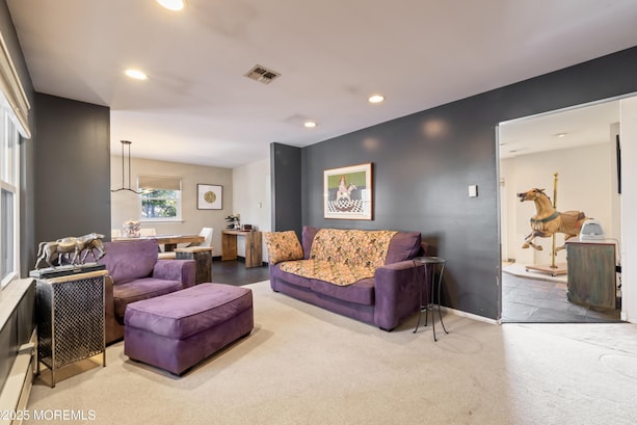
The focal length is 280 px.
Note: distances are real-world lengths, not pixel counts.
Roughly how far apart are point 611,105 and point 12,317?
17.9ft

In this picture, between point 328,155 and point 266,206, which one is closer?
point 328,155

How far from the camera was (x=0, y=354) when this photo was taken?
4.44 feet

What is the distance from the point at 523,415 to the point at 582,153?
17.8ft

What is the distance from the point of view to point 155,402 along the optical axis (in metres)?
1.66

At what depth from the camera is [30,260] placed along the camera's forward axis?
8.23 ft

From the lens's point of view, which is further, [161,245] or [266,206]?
[266,206]

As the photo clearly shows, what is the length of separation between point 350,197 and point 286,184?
4.07ft

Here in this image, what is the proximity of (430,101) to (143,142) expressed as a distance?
4.52 meters

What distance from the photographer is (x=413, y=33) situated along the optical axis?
6.16 feet

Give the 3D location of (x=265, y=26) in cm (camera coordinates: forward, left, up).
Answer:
(181, 34, 120)

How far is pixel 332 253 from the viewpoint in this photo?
3.87 metres

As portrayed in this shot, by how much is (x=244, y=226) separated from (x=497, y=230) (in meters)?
5.17

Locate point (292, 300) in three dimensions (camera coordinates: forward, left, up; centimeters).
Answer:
(360, 33, -114)

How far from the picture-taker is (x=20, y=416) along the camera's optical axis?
4.80ft

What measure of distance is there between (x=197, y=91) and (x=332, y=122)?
1.66 metres

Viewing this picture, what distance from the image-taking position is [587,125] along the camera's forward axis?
3.75 metres

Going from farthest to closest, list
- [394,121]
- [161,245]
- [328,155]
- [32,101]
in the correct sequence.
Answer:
[161,245] → [328,155] → [394,121] → [32,101]

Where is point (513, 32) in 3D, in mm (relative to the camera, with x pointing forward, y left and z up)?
(1865, -1328, 1221)

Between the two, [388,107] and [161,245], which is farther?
[161,245]

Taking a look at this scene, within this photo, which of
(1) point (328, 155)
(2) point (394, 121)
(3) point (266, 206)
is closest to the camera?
(2) point (394, 121)

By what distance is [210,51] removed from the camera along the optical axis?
2.08 metres

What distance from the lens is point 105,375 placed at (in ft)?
6.41
